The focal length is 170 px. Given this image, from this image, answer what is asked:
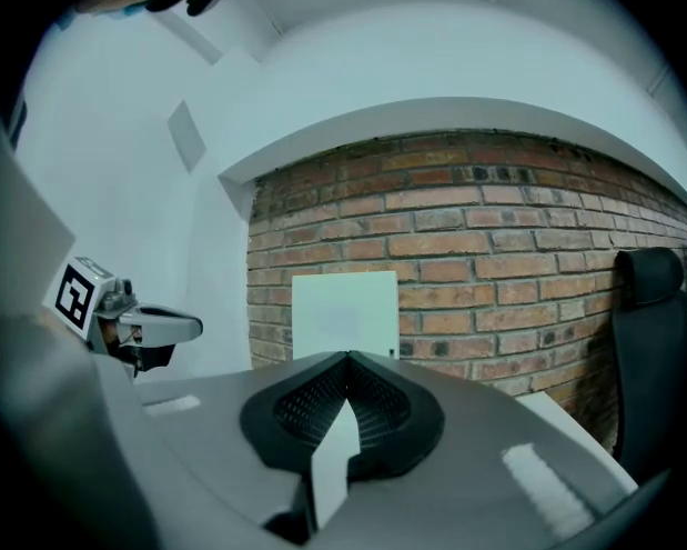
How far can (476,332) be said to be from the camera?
11.61 inches

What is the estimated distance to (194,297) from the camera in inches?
15.20

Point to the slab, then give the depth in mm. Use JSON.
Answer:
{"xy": [343, 310], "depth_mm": 338}

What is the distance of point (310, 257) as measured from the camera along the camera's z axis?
44.9cm

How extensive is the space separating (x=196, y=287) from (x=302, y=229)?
0.35m

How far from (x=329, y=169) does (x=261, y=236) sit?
1.003 feet

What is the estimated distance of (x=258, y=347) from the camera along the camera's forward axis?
1.652 feet

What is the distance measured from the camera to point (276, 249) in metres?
0.49

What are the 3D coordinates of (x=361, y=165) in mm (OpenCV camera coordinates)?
(47, -303, 409)

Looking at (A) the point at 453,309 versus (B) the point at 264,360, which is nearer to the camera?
(A) the point at 453,309

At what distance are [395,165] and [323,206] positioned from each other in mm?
223

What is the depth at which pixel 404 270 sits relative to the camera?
0.36 m

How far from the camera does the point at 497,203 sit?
0.28m

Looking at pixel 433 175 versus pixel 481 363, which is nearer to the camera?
pixel 481 363

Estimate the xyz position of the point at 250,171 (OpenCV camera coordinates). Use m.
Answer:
(-0.302, -0.329, 0.448)

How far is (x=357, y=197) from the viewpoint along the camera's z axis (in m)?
0.41

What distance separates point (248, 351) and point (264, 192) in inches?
22.20

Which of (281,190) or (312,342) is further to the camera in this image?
(281,190)
